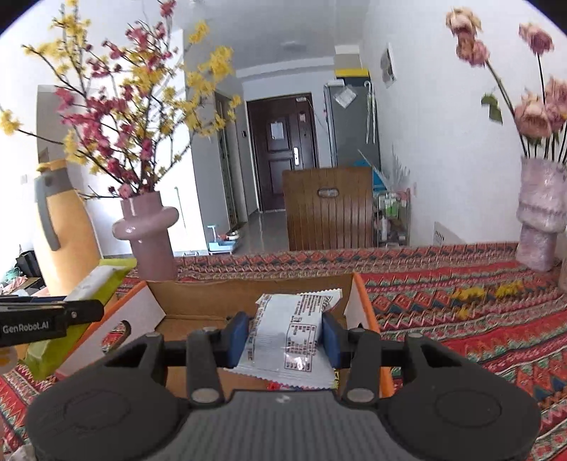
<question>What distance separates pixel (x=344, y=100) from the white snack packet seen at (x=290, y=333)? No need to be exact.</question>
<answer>10 feet</answer>
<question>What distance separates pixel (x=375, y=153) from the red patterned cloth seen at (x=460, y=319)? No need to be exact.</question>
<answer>9 feet</answer>
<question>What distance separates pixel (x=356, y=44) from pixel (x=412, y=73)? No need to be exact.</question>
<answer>7 feet</answer>
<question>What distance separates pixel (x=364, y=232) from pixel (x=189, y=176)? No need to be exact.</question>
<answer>7 feet</answer>
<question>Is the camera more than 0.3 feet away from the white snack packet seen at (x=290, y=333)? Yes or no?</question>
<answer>yes</answer>
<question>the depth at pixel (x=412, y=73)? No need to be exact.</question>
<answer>4 feet</answer>
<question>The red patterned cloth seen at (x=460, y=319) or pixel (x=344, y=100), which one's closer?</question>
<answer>the red patterned cloth seen at (x=460, y=319)</answer>
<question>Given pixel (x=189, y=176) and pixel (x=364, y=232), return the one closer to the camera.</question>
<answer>pixel (x=364, y=232)</answer>
